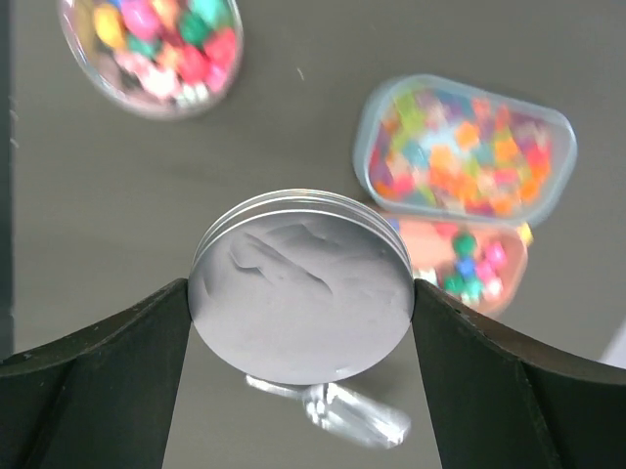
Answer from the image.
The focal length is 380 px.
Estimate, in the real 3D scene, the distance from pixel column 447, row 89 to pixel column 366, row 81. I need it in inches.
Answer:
2.5 in
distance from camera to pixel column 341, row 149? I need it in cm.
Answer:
32.9 cm
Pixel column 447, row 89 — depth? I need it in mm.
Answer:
299 mm
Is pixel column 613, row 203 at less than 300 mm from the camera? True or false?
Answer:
false
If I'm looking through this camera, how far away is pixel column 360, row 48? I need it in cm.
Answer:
30.0 cm
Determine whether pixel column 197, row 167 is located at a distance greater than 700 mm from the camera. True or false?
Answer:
false
